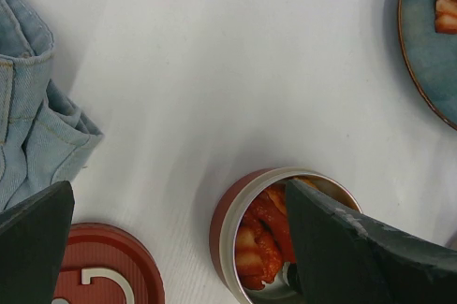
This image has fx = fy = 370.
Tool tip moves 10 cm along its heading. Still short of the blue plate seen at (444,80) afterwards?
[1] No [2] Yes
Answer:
[2]
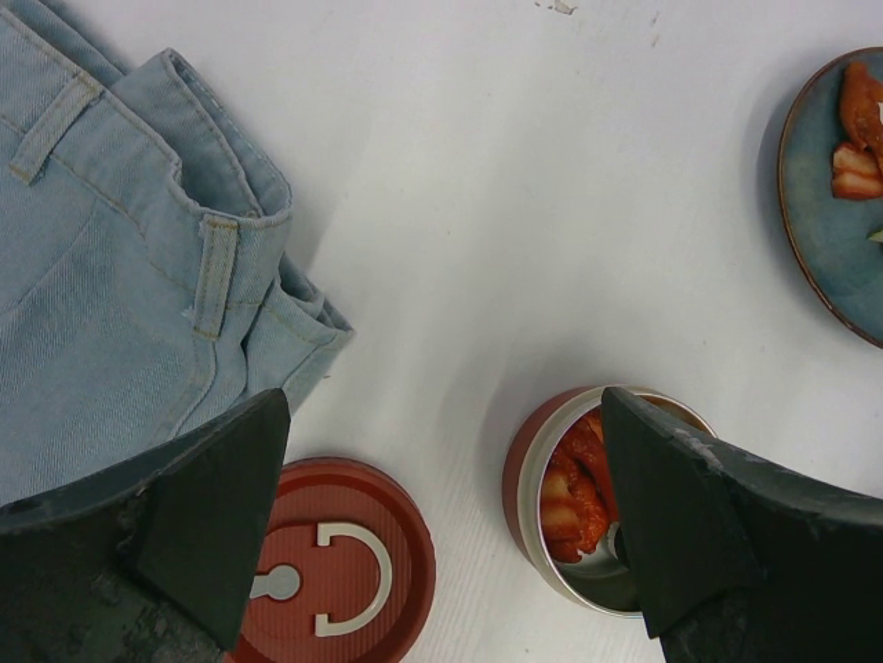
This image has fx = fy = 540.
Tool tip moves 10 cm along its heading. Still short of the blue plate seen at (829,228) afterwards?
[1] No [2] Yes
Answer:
[2]
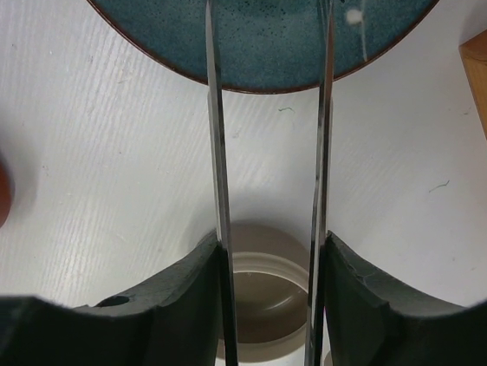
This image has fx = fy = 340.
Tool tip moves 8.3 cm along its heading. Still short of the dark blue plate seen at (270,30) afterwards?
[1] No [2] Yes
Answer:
[2]
